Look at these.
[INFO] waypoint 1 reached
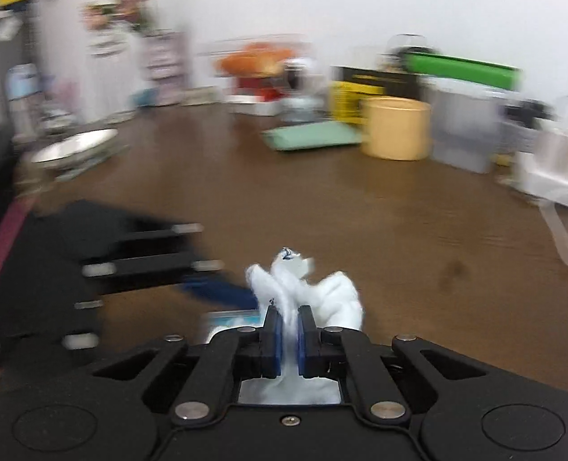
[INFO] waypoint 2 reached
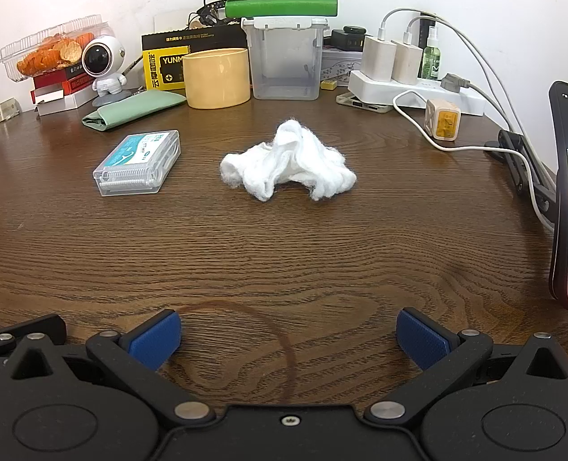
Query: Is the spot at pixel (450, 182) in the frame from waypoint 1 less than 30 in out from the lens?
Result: Yes.
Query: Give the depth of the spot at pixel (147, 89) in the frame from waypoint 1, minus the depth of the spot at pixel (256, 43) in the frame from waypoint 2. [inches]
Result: 22.2 in.
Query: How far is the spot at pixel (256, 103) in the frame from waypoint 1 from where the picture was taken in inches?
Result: 27.1 in.
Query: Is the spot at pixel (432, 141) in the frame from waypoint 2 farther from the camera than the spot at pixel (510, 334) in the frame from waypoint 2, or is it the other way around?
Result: The spot at pixel (432, 141) in the frame from waypoint 2.
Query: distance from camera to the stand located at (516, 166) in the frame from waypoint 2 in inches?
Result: 10.0 in.
